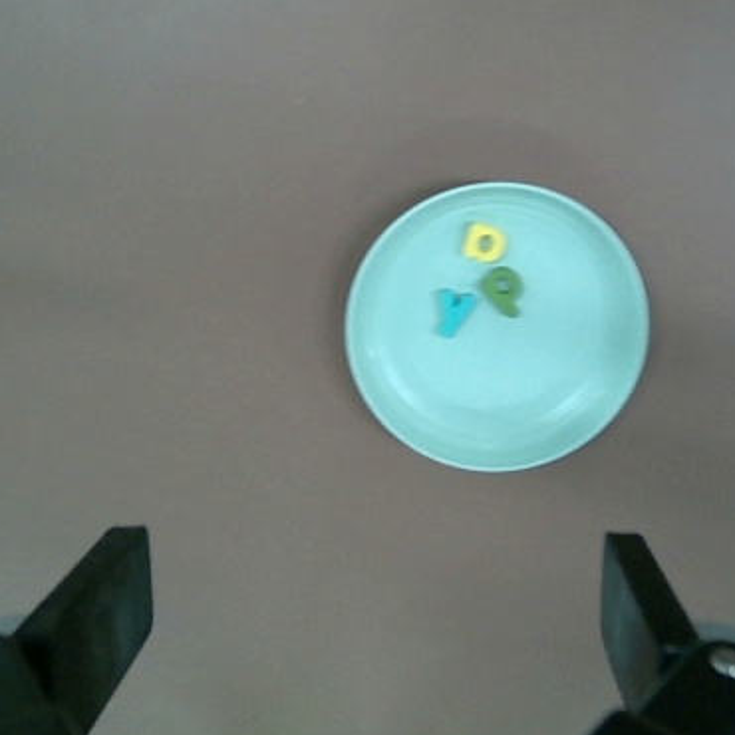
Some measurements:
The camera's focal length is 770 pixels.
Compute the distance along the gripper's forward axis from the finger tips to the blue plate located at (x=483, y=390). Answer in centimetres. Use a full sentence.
The blue plate located at (x=483, y=390) lies ahead of the gripper tips, along the gripper axis, by 37.0 centimetres.
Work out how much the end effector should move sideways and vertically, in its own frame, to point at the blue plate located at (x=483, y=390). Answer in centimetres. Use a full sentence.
To center the blue plate located at (x=483, y=390) on the tool axis, the gripper moves 4.9 centimetres to the right and 6.8 centimetres down.
